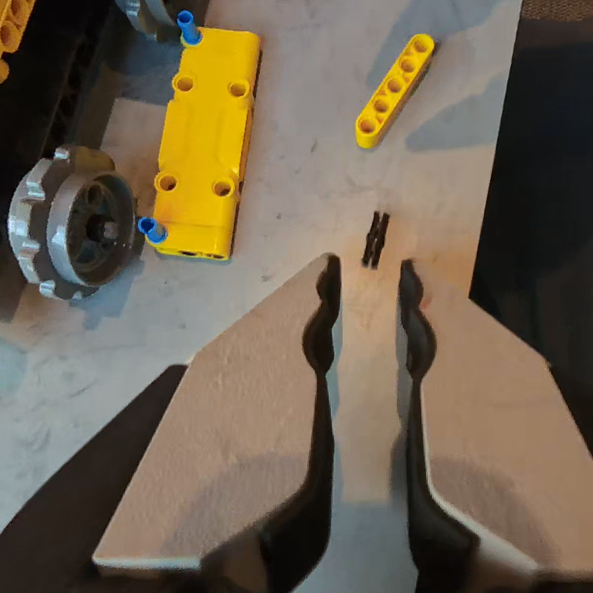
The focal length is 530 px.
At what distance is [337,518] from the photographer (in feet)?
0.48

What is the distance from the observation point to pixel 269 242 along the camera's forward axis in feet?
0.54

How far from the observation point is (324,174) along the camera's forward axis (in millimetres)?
168

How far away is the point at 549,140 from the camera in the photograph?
0.27 meters

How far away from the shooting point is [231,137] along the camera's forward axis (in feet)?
0.54

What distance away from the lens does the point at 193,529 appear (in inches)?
2.73
